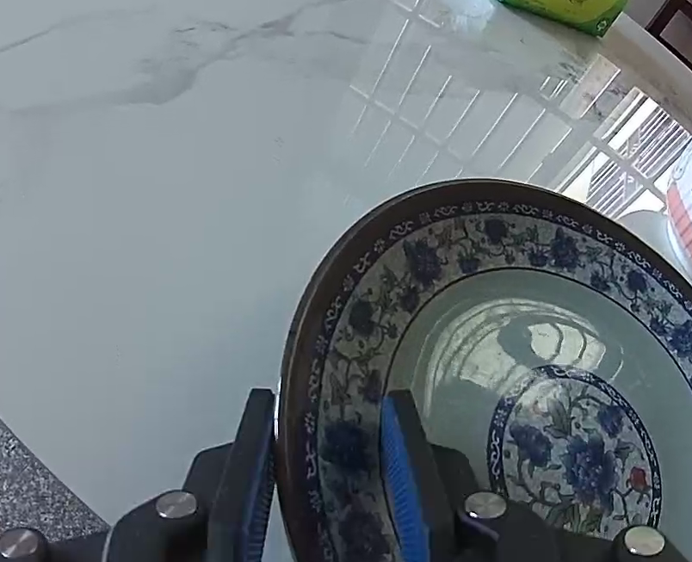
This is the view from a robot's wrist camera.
Can you tell if the surface at [620, 267] is closer to the camera than the surface at [477, 351]? No
12 cm: is the surface at [184, 146] farther than that from the camera? Yes
Length of the straight line joining the surface at [424, 299] and the surface at [477, 351] (cm)? No need to be exact. distance from the surface at [424, 299] to the surface at [477, 351] is roughly 2 cm
How much is the distance from the surface at [148, 375] to the surface at [463, 427] (cm)? No need to be exact. The surface at [148, 375] and the surface at [463, 427] are 9 cm apart.
What's the range from the camera to the surface at [463, 427] (cm)? No need to be exact. The photo places the surface at [463, 427] at a depth of 14 cm.
